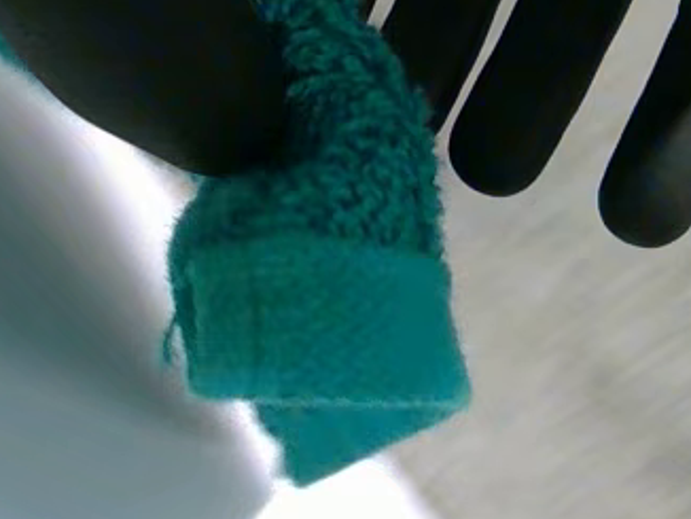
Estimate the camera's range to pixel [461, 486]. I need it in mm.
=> 584 millimeters.
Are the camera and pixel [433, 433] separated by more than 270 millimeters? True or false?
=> True.
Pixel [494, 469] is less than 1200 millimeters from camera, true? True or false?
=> True.
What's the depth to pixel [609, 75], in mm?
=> 552 millimeters.
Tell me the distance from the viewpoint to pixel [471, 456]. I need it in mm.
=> 582 millimeters.
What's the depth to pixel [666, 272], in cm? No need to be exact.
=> 54 centimeters.
